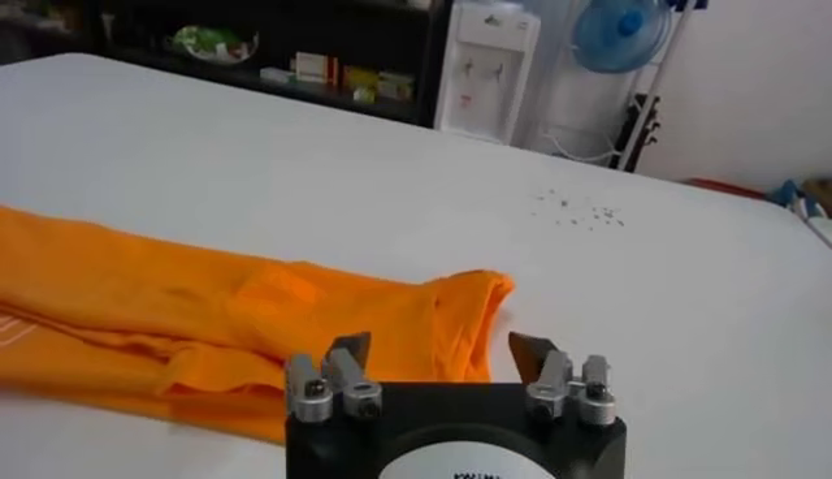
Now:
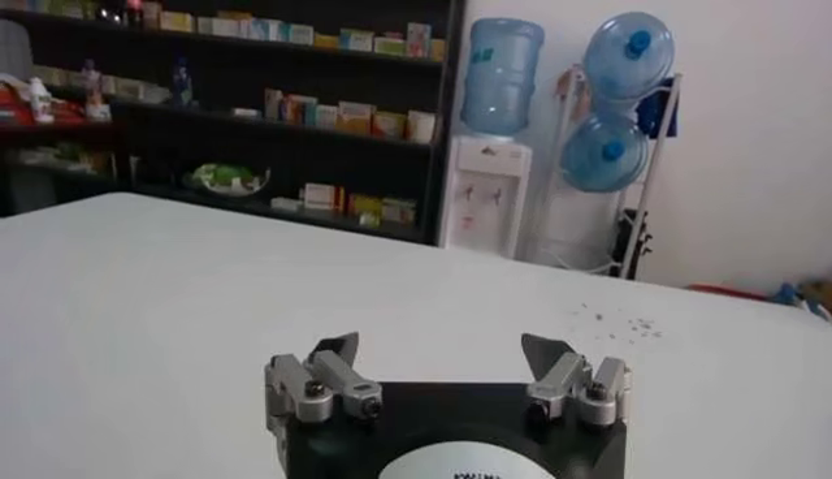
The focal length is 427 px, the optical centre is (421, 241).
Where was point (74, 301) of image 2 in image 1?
[28, 167]
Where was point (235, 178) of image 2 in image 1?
[220, 44]
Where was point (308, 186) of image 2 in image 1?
[300, 56]
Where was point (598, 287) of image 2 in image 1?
[573, 173]
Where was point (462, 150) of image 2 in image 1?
[463, 18]
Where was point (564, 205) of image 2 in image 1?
[571, 86]
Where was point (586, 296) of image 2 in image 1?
[558, 181]
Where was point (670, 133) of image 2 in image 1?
[699, 5]
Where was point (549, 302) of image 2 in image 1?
[517, 186]
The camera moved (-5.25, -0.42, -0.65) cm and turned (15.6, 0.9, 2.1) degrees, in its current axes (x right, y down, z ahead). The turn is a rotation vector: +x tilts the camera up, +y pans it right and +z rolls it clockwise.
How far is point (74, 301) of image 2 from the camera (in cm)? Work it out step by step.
Same point in image 1: (28, 167)
Lens distortion: small
Without the rotation = (28, 167) rotated by (-15.6, -0.9, -2.1) degrees = (17, 299)
Disparity in x = 17 − 74 = -57 px
Pixels from centre = 17 − 421 = -404 px
Depth = (focal length × move right − pixels from centre × move ahead) ÷ disparity = (427 × (-5.25) − (-404) × (-0.65)) ÷ (-57) = (-2241.75 − 262.6) ÷ (-57) = -2504.35 ÷ (-57) = 43.9 cm
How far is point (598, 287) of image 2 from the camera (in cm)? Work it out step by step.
Same point in image 1: (573, 173)
Lens distortion: small
Without the rotation = (573, 173) rotated by (-15.6, -0.9, -2.1) degrees = (564, 285)
Disparity in x = 564 − 598 = -34 px
Pixels from centre = 564 − 421 = 143 px
Depth = (focal length × move right − pixels from centre × move ahead) ÷ disparity = (427 × (-5.25) − 143 × (-0.65)) ÷ (-34) = (-2241.75 − (-92.95)) ÷ (-34) = -2148.8 ÷ (-34) = 63.2 cm
